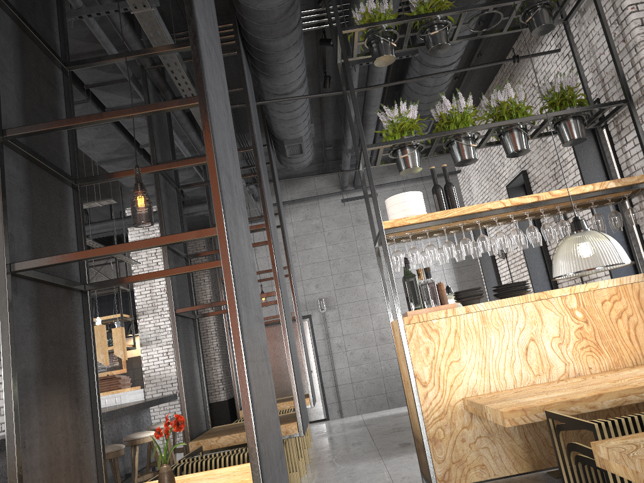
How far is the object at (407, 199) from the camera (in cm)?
489.0
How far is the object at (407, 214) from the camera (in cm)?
486.5
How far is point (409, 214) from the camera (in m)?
4.84
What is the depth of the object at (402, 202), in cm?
488.6
